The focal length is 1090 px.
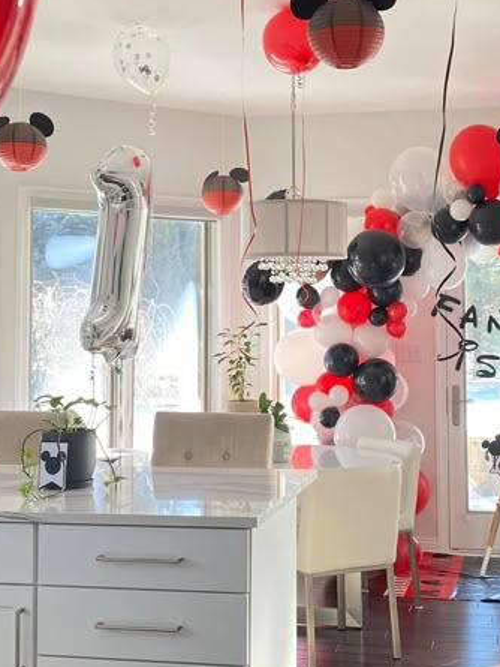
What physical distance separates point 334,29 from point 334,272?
259 centimetres

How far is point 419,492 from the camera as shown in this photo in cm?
583

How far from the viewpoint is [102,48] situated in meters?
5.10

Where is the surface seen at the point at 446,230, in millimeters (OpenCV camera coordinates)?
(910, -478, 4993)

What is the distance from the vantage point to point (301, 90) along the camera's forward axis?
5.92m

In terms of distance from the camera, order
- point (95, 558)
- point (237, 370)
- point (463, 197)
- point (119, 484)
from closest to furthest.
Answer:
point (95, 558), point (119, 484), point (463, 197), point (237, 370)

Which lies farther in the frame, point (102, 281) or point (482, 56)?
point (482, 56)

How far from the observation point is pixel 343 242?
4443mm

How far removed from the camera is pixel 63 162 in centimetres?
620

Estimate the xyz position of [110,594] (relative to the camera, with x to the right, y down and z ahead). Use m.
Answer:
(-0.35, 0.65, 2.77)

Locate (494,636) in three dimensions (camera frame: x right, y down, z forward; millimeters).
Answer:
(1041, 1281, 4656)

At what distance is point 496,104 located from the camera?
6252mm

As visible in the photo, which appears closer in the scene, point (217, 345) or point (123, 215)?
point (123, 215)

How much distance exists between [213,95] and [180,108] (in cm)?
43

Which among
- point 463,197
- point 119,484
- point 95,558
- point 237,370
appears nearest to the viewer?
point 95,558

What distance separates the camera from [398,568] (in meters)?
5.83

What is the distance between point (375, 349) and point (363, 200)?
1223 millimetres

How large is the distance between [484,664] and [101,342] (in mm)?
2166

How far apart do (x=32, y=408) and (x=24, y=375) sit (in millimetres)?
191

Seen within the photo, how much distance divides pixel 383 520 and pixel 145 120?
3124mm

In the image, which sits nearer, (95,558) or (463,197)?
(95,558)

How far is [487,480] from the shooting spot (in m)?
6.39

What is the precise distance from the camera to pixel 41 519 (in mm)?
2812
